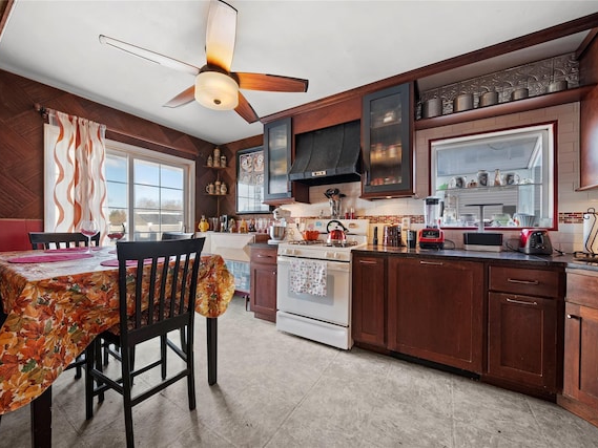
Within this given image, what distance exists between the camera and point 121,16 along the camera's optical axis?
1.69m

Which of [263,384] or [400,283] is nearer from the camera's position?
[263,384]

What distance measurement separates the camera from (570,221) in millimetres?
2065

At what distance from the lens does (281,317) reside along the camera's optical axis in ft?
8.73

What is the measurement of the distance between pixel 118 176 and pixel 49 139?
2.56ft

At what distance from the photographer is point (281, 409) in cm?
155

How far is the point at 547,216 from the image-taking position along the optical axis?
2160mm

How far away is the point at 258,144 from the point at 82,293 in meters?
3.28

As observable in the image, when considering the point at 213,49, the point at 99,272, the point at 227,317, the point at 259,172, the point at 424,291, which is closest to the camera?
the point at 99,272

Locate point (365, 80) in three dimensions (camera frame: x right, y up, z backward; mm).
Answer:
(649, 1420, -2507)

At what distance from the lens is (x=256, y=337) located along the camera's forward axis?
2.54m

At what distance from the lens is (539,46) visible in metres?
1.97

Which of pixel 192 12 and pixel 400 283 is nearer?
pixel 192 12

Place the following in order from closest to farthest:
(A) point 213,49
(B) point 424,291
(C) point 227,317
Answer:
(A) point 213,49
(B) point 424,291
(C) point 227,317

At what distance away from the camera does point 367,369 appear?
201 cm

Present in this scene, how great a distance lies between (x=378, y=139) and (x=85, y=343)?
2.72 metres

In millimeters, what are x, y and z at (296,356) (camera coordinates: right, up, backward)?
(-22, -1156, -2205)

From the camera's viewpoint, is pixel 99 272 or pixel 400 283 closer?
pixel 99 272

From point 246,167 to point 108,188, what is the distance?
1879 mm

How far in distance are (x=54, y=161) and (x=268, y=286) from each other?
2564 millimetres

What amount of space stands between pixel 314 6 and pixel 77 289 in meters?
2.09

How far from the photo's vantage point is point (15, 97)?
2.27m

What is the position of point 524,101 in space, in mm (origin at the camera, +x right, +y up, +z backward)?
(1793, 978, -2052)
